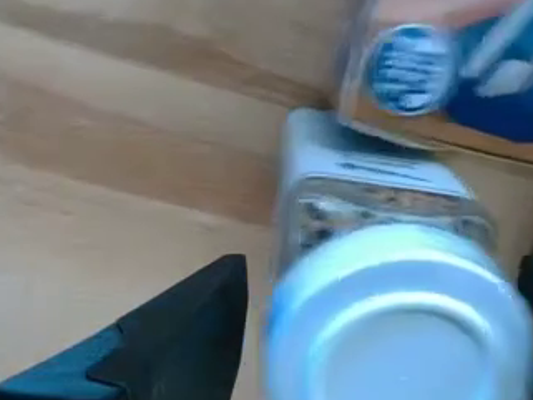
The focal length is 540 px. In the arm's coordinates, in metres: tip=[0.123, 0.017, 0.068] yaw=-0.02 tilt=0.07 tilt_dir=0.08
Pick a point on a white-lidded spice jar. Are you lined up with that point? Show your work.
White-lidded spice jar: pixel (392, 299)
Going straight down, the gripper lands at: (387, 274)
Offset right in the image: about -0.003 m
Offset up in the image: about 0.008 m, ignoring height (the point only appears below the landing spot because of the viewpoint)
Image right, in the arm's axes = (cos(yaw), sin(yaw)) = (cos(-0.02), sin(-0.02)) = (1.000, -0.020)
Image up, in the arm's axes = (-sin(yaw), cos(yaw)) = (0.020, 1.000)
Move = offset right * image right + offset up * image up = -0.003 * (1.000, -0.020) + 0.008 * (0.020, 1.000) = (-0.003, 0.008) m
Target = tip + move = (0.123, 0.017) + (-0.003, 0.008) = (0.120, 0.025) m
Distance to move = sqrt((-0.003)^2 + 0.008^2) = 0.009 m
Lined up (within 0.02 m)? 0.009 < 0.02, so yes
